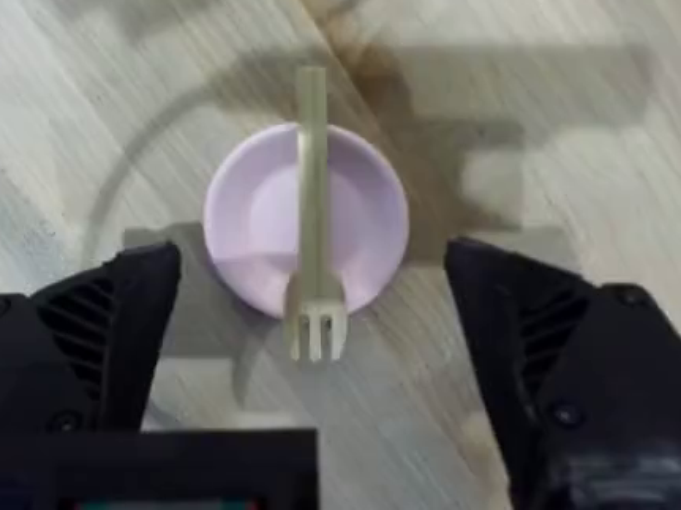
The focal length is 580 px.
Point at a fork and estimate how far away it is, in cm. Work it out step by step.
Location: (313, 296)
Edge pixels: (316, 67), (316, 360)
Size in the image = 360 − 67 = 293 px
Physical size ≈ 11.4 cm
Distance from the camera = focal length × physical size / size in the image = 580 × 11.4 / 293 = 22.6 cm
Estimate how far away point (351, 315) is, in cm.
24.2
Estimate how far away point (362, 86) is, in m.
0.224
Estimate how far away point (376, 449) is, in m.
0.253
